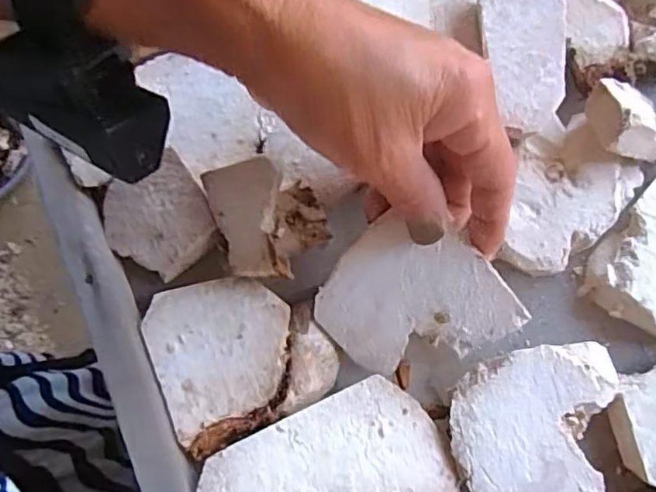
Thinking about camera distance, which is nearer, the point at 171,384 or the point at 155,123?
the point at 155,123

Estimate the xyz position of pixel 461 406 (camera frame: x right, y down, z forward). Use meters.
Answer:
(0.060, 0.072, 0.259)

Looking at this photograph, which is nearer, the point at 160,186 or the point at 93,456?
the point at 160,186

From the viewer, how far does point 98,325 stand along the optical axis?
28.4 centimetres

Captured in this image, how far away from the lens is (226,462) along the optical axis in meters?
0.259

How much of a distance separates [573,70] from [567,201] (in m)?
0.069

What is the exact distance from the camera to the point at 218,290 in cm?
28.9

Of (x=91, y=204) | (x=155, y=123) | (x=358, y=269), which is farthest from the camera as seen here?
(x=91, y=204)

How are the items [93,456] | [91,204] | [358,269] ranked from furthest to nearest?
[93,456], [91,204], [358,269]

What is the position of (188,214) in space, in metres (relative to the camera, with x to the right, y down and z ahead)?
(-0.064, -0.014, 0.290)

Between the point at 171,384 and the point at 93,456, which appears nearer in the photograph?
the point at 171,384

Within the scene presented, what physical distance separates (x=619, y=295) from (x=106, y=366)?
9.33 inches

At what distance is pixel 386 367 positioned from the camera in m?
0.278

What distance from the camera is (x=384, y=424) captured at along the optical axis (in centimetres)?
26.5

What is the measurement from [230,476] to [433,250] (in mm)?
131

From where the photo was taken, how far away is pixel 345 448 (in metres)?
0.261

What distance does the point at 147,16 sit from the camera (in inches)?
8.31

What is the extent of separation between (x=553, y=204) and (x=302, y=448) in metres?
0.165

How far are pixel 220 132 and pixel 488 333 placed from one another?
0.539 ft

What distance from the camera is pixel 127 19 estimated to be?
0.215m

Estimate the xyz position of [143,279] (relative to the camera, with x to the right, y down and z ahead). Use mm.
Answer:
(-88, 17, 303)

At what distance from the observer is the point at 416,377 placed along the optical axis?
309 mm

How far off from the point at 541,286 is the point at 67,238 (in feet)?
0.753
